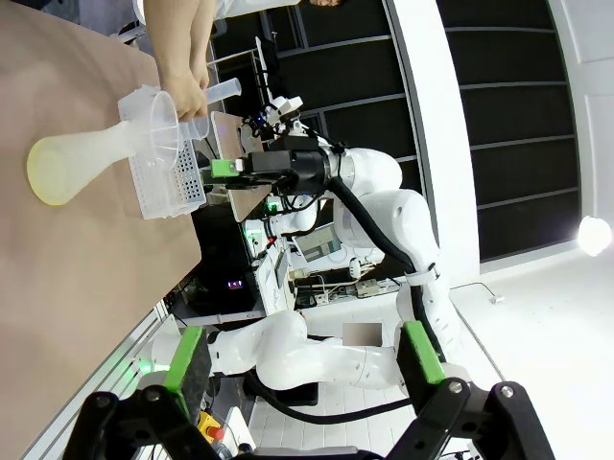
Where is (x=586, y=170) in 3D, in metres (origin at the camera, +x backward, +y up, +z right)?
(-3.834, 0.974, 4.135)

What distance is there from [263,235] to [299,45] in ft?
12.337

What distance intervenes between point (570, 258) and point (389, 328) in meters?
3.170

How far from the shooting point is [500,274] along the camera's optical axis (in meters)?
4.506

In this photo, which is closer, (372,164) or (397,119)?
(372,164)

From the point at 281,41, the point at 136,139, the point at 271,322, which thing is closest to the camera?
the point at 136,139

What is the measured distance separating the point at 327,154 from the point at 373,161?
0.314 ft

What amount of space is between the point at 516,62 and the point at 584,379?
4.133m

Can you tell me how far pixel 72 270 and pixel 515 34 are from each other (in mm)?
5551

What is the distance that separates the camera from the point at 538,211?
4.426 metres

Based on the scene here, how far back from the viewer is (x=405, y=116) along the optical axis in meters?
4.621

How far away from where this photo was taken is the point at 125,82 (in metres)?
0.653

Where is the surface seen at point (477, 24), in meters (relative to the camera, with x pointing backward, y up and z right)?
(-3.778, 2.958, 2.396)

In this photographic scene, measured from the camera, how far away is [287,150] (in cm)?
49.6

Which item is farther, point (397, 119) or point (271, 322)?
point (397, 119)

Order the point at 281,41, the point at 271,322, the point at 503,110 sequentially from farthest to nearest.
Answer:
1. the point at 281,41
2. the point at 503,110
3. the point at 271,322

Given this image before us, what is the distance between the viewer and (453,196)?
14.654ft

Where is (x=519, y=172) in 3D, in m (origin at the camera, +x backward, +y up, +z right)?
(-4.310, 0.931, 3.101)

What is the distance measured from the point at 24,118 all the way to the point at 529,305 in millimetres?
4646

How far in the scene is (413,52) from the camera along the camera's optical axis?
3.990 m

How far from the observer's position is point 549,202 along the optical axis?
4.363 meters

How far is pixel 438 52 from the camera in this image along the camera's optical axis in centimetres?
393.6

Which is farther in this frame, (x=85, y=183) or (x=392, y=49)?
(x=392, y=49)
